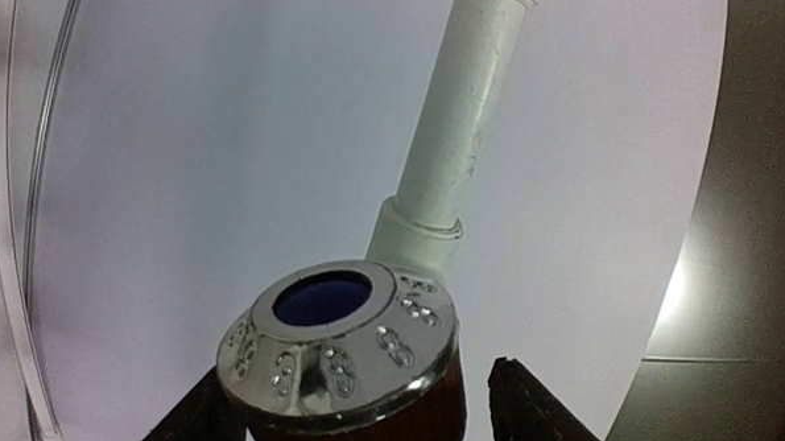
**Question:** how far left right up down to get on the brown faucet near (335, 337)
A rough figure will do.
**Answer:** 1 centimetre left and 3 centimetres up should do it.

